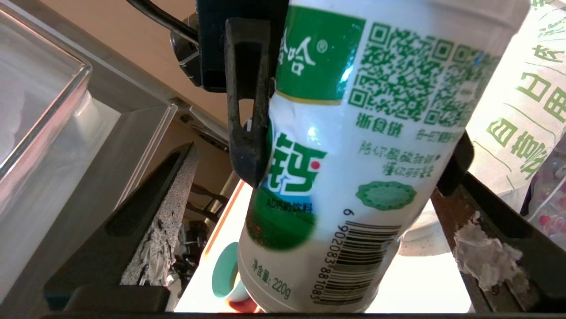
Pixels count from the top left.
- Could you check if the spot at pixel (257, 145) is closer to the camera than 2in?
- no
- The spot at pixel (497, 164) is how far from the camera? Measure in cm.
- 24.3cm
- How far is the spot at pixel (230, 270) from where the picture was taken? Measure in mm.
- 425mm
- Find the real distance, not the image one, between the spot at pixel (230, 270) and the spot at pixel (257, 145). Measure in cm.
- 37.9cm
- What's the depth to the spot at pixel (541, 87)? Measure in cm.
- 24.8cm
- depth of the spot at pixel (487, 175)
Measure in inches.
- 9.5in
